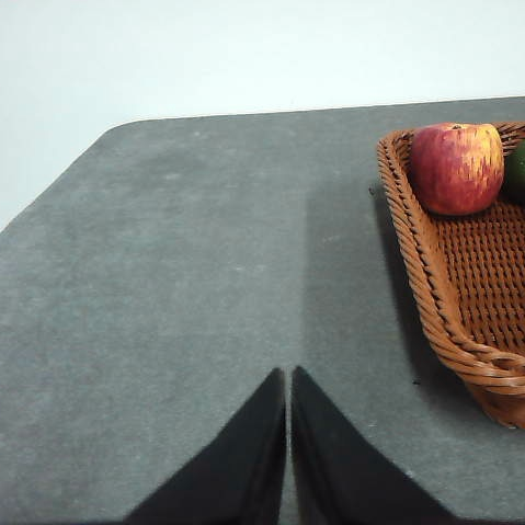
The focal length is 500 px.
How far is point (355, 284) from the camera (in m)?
0.350
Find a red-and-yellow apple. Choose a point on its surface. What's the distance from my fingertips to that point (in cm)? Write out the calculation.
Where the fingertips would meet: at (292, 382), depth: about 12.3 cm
Red-and-yellow apple: at (457, 158), depth: about 35.9 cm
Forward = object depth - fingertip depth = 35.9 - 12.3 = 23.6 cm
Right of the fingertips: about 12.0 cm
Down from the fingertips: about -10.5 cm
Total distance = sqrt(forward^2 + right^2 + down^2) = sqrt(23.6^2 + 12.0^2 + (-10.5)^2) = 28.5 cm
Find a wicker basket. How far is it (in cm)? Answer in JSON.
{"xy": [476, 266], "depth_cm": 33.9}
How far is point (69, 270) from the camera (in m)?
0.394
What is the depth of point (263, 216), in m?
0.447
